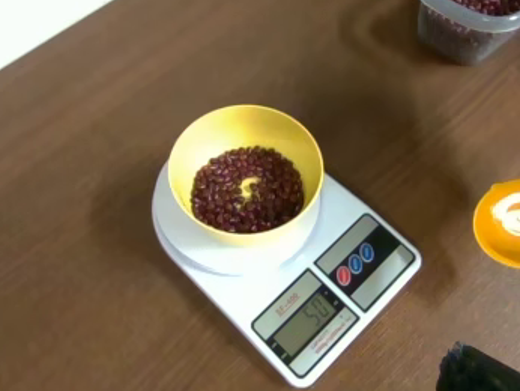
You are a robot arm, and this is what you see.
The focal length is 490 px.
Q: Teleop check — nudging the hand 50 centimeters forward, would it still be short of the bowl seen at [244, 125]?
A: No
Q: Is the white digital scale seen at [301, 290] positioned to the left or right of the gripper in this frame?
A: Right
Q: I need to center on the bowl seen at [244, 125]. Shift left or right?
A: Right
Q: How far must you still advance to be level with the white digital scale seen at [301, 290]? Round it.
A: About 25 centimeters
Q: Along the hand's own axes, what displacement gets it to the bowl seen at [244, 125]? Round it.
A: Right 2 centimeters, down 6 centimeters, forward 33 centimeters
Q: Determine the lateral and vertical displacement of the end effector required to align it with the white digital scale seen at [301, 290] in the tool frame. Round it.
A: Right 6 centimeters, down 17 centimeters
